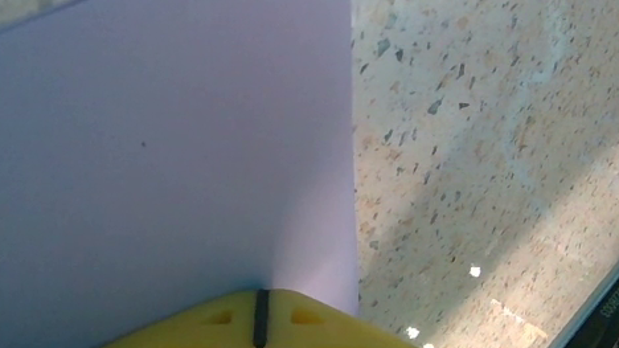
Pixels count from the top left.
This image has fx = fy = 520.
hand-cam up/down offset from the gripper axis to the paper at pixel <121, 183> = 38 millimeters up.
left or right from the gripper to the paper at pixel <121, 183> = Left.
